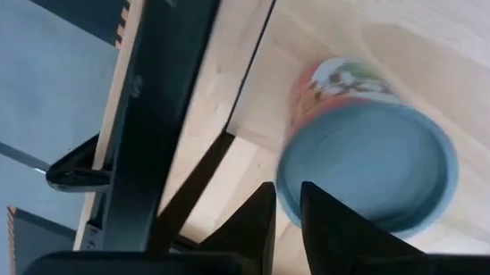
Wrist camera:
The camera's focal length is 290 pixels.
The off-center distance of the round grey-topped can @ (367, 147) from the gripper centerline is 1.2 inches to the right.
Viewed through the wrist-mounted camera, the round grey-topped can @ (367, 147) is displaced vertically from the gripper's boresight by 0.6 inches up.
The photo places the round grey-topped can @ (367, 147) at a depth of 4.3 inches.
